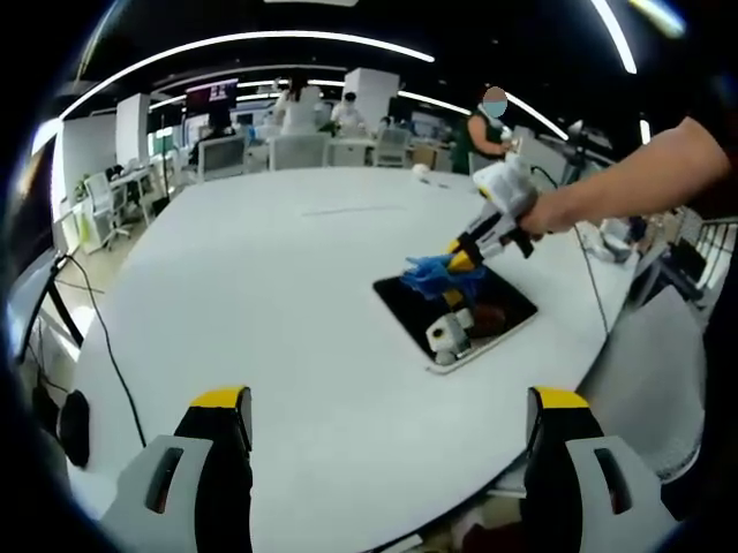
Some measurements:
Identify the one closer to the camera: the surface at column 542, row 112 or the surface at column 187, row 235. Answer: surface at column 187, row 235
how far away is the surface at column 180, row 364 from the camera in this shot
(in cm) Answer: 18.7
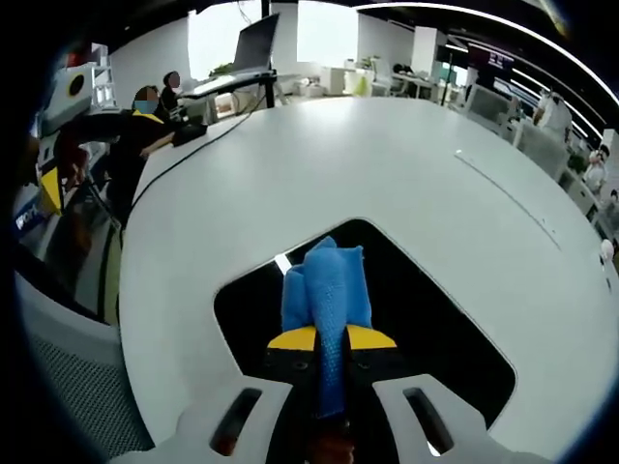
Identify the one closer to the camera: the surface at column 477, row 254 or the surface at column 146, row 219. Answer: surface at column 477, row 254
how far away is the surface at column 289, row 232 from the camera in this shot
(in cm) Answer: 19.0
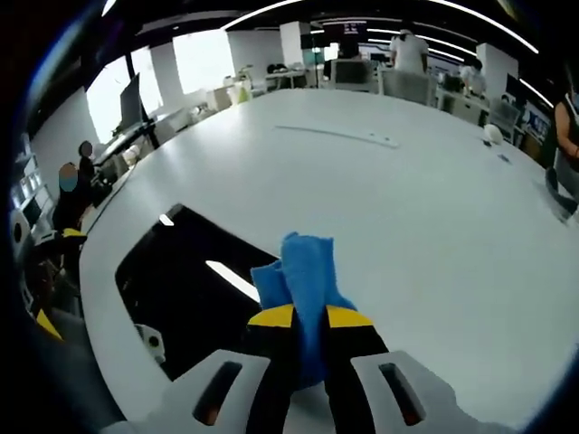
Identify the one closer to the camera: the surface at column 289, row 183 or the surface at column 311, row 215. Answer: surface at column 311, row 215
how far away is the surface at column 409, row 101 from the camera in this shot
(in cm) Answer: 62.9
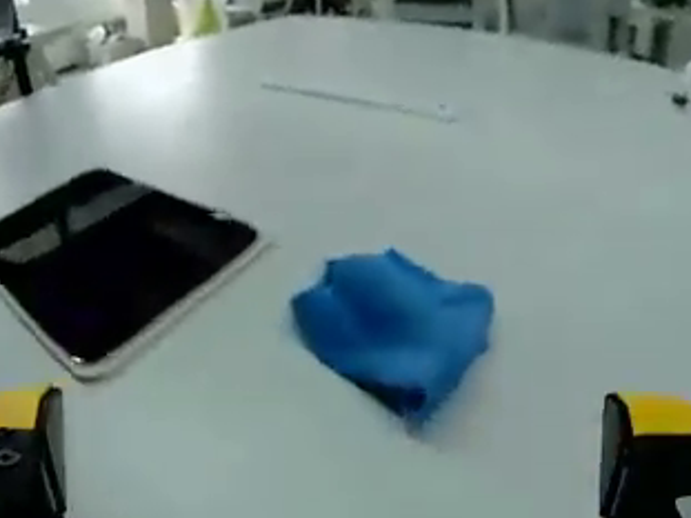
Identify the one closer to the camera: the surface at column 298, row 10 or the surface at column 114, row 32. Answer: surface at column 298, row 10
how far away is the surface at column 254, row 321 from the camera in this shot
(in cm) Answer: 26.2
